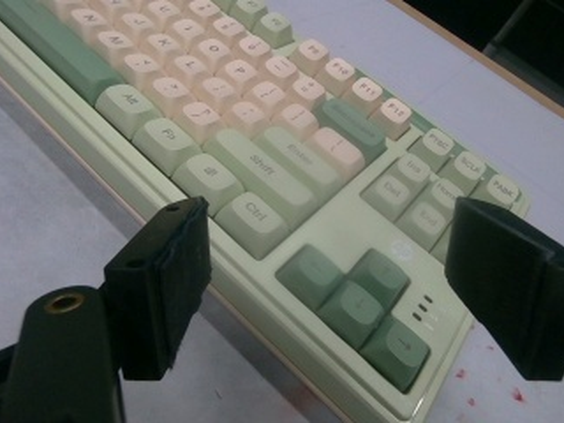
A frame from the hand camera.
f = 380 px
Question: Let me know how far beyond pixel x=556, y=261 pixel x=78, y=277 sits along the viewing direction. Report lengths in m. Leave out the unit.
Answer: 0.070

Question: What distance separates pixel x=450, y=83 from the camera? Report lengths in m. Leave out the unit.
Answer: 0.329

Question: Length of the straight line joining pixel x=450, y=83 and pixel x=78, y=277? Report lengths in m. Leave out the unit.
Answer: 0.321

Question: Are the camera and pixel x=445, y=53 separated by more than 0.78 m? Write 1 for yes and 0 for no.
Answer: 0

